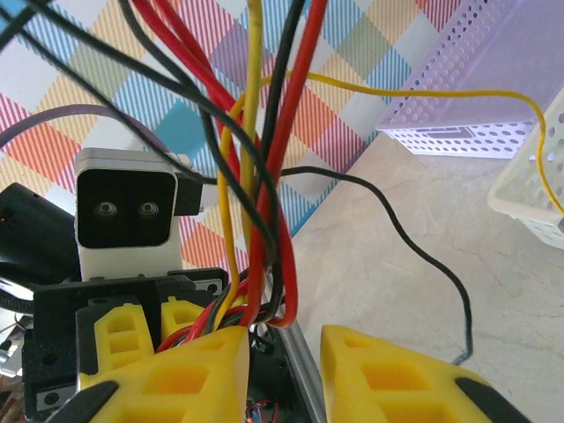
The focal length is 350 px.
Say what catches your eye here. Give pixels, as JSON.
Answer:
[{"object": "black wire", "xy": [467, 322]}]

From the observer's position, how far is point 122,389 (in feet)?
0.204

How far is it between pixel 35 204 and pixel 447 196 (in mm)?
438

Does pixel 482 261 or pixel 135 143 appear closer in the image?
pixel 482 261

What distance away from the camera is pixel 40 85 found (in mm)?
581

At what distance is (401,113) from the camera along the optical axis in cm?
53.1

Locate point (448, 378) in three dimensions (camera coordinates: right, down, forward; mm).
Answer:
(31, 31, 63)

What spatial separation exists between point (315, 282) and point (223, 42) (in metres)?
0.453

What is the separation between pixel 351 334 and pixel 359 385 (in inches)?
0.80

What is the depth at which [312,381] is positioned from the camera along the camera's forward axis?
17.50 inches

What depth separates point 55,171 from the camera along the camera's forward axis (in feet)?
2.063

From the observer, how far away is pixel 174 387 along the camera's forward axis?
7.2cm

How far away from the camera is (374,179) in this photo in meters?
0.605

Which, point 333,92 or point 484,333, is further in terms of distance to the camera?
point 333,92

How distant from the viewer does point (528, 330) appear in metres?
0.287

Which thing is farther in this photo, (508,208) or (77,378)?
(508,208)

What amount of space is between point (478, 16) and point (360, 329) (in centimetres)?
51.9

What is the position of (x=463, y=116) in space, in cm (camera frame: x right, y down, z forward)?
(27.2, -14.1, 50.5)
